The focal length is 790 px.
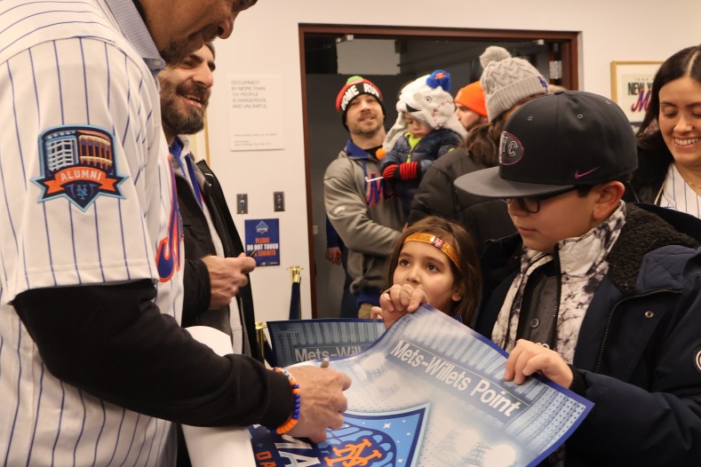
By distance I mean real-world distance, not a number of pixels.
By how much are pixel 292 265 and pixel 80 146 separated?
437cm

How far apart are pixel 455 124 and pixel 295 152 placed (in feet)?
5.74

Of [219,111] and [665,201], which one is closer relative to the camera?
[665,201]

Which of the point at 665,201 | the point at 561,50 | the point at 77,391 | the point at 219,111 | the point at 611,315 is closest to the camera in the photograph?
the point at 77,391

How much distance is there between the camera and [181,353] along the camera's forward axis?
92cm

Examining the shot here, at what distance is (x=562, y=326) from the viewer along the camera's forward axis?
136 cm

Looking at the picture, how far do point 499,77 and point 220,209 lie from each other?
3.30ft

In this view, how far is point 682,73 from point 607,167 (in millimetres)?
1141

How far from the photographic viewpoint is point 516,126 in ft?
4.65

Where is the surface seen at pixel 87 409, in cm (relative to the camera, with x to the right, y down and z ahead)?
(-32, 21, 94)

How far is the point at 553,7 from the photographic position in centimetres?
599

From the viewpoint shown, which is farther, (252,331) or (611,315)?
(252,331)

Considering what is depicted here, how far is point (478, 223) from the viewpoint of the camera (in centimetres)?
242

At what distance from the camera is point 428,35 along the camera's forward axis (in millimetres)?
5645

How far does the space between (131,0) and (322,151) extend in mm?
5939

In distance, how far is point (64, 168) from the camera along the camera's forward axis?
83 cm

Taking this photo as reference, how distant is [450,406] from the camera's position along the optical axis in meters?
1.17

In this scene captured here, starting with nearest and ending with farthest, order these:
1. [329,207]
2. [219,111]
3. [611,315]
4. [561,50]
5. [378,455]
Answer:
[378,455] < [611,315] < [329,207] < [219,111] < [561,50]

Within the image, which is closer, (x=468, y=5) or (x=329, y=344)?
(x=329, y=344)

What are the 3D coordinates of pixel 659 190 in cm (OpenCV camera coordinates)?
(93, -13, 239)

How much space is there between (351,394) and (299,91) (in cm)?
419

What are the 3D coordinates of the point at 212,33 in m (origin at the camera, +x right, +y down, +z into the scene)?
(-0.21, -0.31, 1.19)

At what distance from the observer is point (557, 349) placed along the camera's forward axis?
136cm
